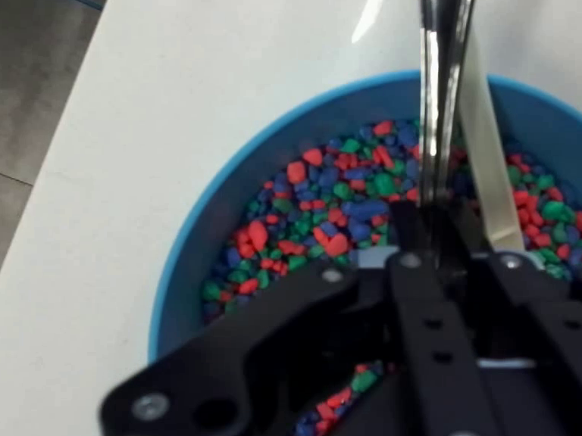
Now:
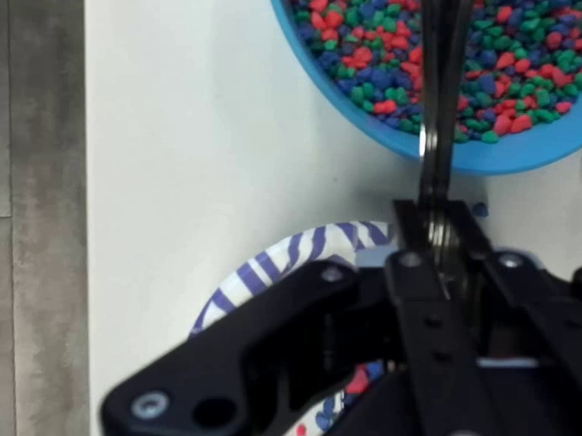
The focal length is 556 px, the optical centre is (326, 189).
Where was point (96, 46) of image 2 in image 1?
[19, 254]
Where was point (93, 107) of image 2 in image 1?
out of view
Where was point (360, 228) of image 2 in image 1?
out of view
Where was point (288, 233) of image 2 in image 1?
out of view
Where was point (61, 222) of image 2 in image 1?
hidden
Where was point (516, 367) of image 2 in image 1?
on the gripper
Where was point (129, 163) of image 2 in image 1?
[5, 379]
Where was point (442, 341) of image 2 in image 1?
on the gripper
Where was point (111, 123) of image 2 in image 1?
[4, 333]
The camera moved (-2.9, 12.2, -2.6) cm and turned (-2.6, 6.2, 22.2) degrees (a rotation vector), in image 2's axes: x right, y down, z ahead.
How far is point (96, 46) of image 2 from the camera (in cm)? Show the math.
Match in image 1: (19, 254)
Lens distortion: small
With the camera's turn undone = (19, 254) rotated by (2.6, -6.2, -22.2) degrees = (-13, 362)
Shift in y = 362 - 46 = 316 px
Pixels from centre = 362 - 189 = 173 px
Depth = (focal length × move down - pixels from centre × move ahead) / shift = (556 × 12.2 - 173 × (-2.6)) / 316 = (6783.2 - (-449.8)) / 316 = 7233 / 316 = 22.9 cm
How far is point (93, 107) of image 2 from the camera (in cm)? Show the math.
Match in image 1: out of view, so can't triangulate
Estimated depth ≈ 23.0 cm
